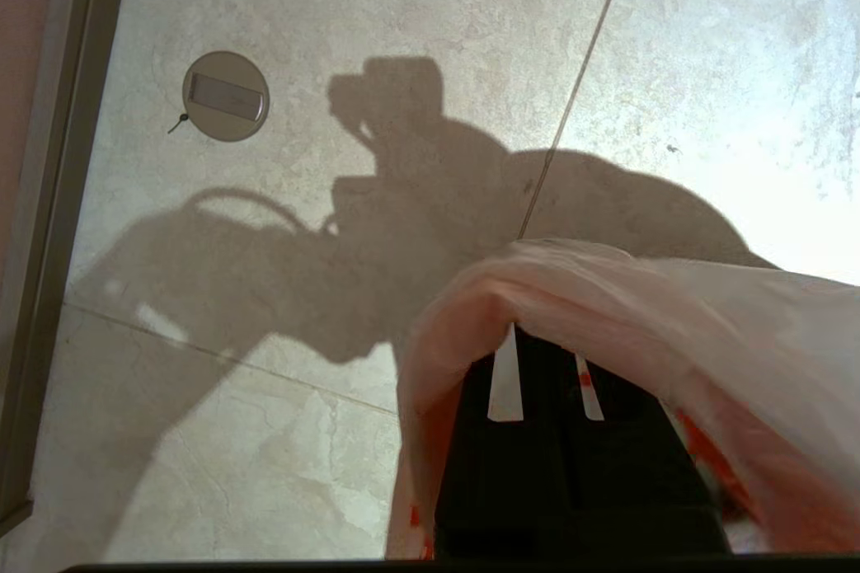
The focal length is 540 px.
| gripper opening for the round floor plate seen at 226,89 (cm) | 6 |
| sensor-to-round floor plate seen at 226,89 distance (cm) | 37 |
